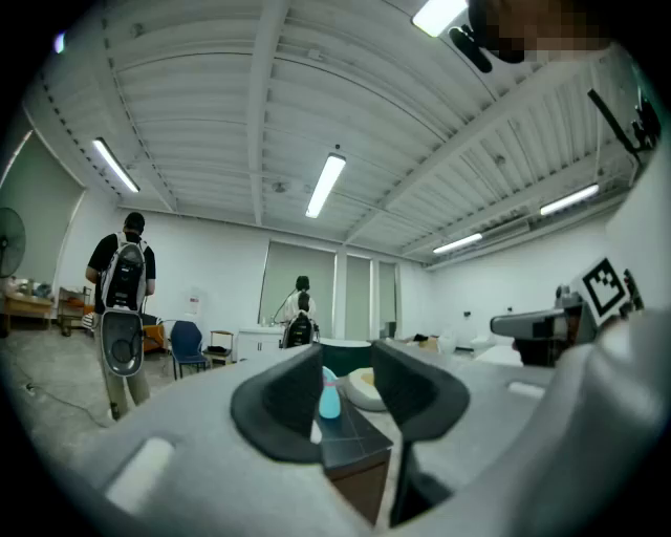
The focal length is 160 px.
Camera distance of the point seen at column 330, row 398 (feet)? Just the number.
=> 1.6
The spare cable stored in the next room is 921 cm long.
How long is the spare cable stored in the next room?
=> 921 cm
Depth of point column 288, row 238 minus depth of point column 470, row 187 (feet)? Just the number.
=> 4.8
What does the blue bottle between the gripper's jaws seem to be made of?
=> It seems to be made of plastic.
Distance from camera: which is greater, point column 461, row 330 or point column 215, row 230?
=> point column 461, row 330
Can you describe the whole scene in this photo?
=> A wide fisheye view shows a large white room with long ceiling lights, seen from just behind a pair of black gripper jaws. Two people wearing backpacks stand with their backs to the camera, one on the left and one near the middle. There are also chairs, a white cabinet, a fan at the left edge and a black-and-white square marker on the right.
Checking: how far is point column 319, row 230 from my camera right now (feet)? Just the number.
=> 10.8
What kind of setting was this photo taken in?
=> It was taken indoors, in a workshop-like room with white walls and a white beamed ceiling.
